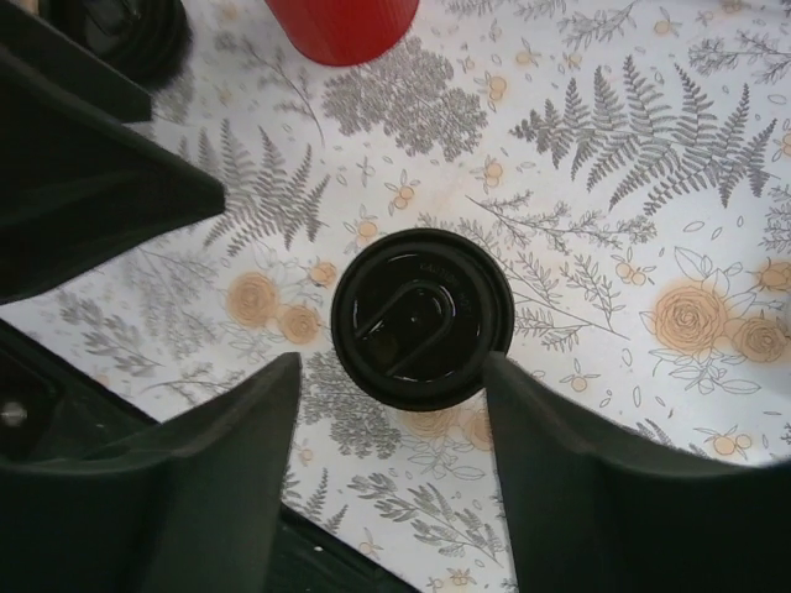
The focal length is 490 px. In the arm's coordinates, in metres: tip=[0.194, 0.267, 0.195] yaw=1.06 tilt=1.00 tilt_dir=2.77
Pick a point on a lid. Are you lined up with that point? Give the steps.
Lid: at (424, 303)
Where the gripper would land if lowered straight down: (427, 362)
Offset right in the picture ≈ -0.001 m
Offset up in the picture ≈ 0.027 m
Picture right, in the arm's axes = (cos(yaw), sin(yaw)) = (cos(1.06), sin(1.06)) = (0.489, 0.872)
Picture up, in the arm's axes = (-sin(yaw), cos(yaw)) = (-0.872, 0.489)
Move = offset right × picture right + offset up × picture up = -0.001 × (0.489, 0.872) + 0.027 × (-0.872, 0.489) = (-0.024, 0.012) m
Goal = tip + move = (0.194, 0.267) + (-0.024, 0.012) = (0.170, 0.279) m
Distance to move = √((-0.024)² + 0.012²) = 0.027 m
Lined up (within 0.02 m)? 0.027 ≥ 0.02, so no
